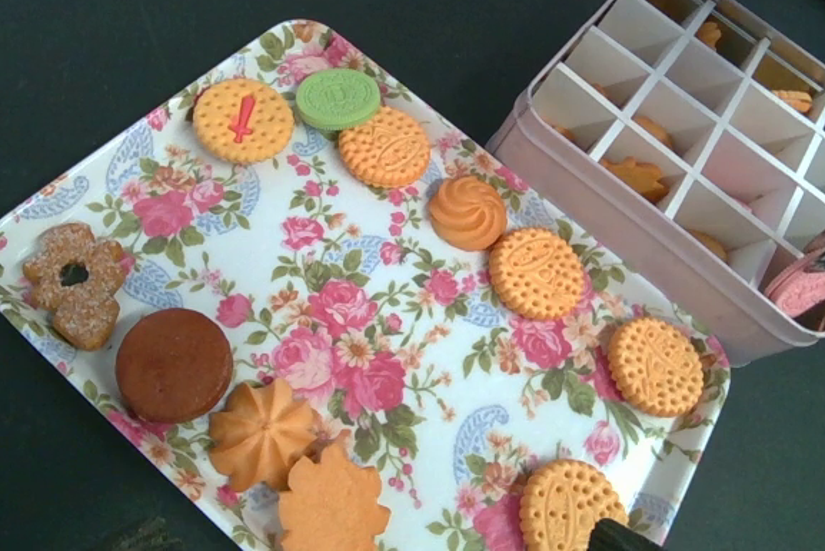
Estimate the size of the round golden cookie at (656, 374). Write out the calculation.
Physical span ≈ 4.7 cm
Edge pixels: (656, 318), (656, 414)
Apparent span = 414 - 318 = 96 px
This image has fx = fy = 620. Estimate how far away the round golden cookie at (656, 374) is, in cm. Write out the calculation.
Depth = focal length · physical span / apparent span = 620 · 4.7 / 96 = 30.4 cm
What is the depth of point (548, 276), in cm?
30.7
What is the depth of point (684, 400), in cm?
29.4
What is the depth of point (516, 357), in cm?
29.5
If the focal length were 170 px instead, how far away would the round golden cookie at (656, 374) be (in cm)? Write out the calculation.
Depth = focal length · physical span / apparent span = 170 · 4.7 / 96 = 8.3 cm
